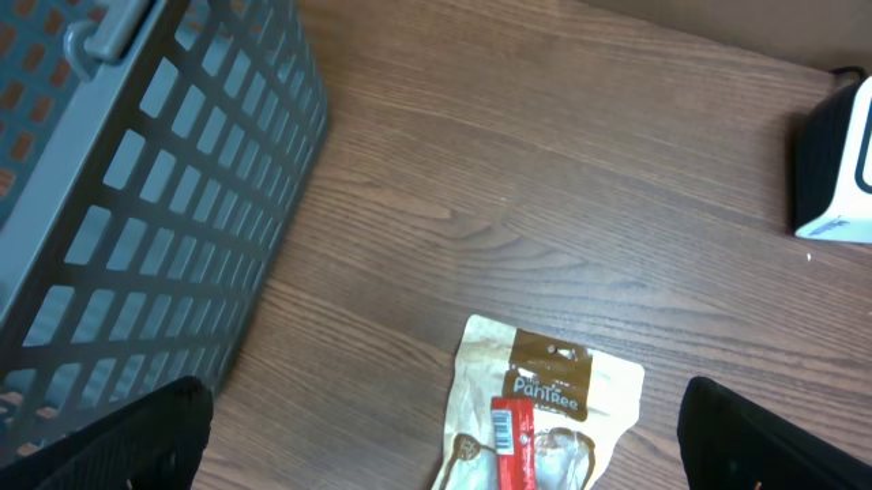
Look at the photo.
- range to the grey slatted basket at pixel <143, 230> from gripper tips: 192 millimeters
- the snack bag at pixel <542, 400> fingertip range: 290 millimeters
